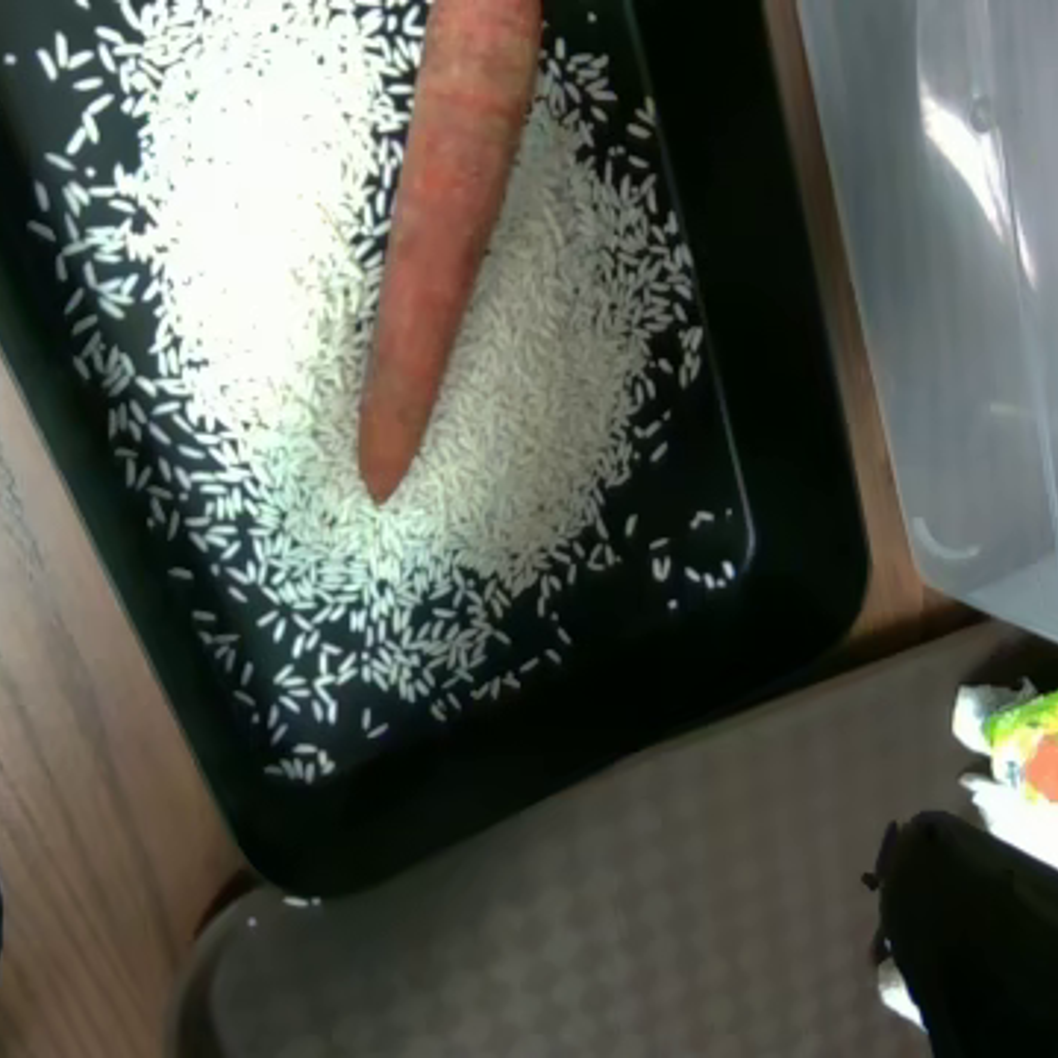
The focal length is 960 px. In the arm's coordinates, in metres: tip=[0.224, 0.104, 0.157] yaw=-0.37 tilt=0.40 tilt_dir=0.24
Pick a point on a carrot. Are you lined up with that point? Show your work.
Carrot: pixel (474, 86)
Where the gripper would land: (223, 518)
Offset right in the image ≈ 0.056 m
Offset up in the image ≈ 0.102 m
Image right, in the arm's axes = (cos(yaw), sin(yaw)) = (cos(-0.37), sin(-0.37)) = (0.932, -0.362)
Image up, in the arm's axes = (-sin(yaw), cos(yaw)) = (0.362, 0.932)
Move = offset right × image right + offset up × image up = 0.056 × (0.932, -0.362) + 0.102 × (0.362, 0.932) = (0.089, 0.075) m
Goal = tip + move = (0.224, 0.104) + (0.089, 0.075) = (0.313, 0.179) m
Length of the move = √(0.089² + 0.075²) = 0.116 m
Lined up (within 0.02 m)? 0.116 ≥ 0.02, so no
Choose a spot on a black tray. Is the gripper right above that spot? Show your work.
Black tray: pixel (671, 665)
Where the gripper would land: (223, 518)
Offset right in the image ≈ 0.132 m
Offset up in the image ≈ -0.053 m
Image right, in the arm's axes = (cos(yaw), sin(yaw)) = (cos(-0.37), sin(-0.37)) = (0.932, -0.362)
Image up, in the arm's axes = (-sin(yaw), cos(yaw)) = (0.362, 0.932)
Move = offset right × image right + offset up × image up = 0.132 × (0.932, -0.362) + (-0.053) × (0.362, 0.932) = (0.104, -0.097) m
Goal = tip + move = (0.224, 0.104) + (0.104, -0.097) = (0.328, 0.007) m
Length of the move = √(0.104² + (-0.097)²) = 0.142 m
Lined up (within 0.02 m)? 0.142 ≥ 0.02, so no
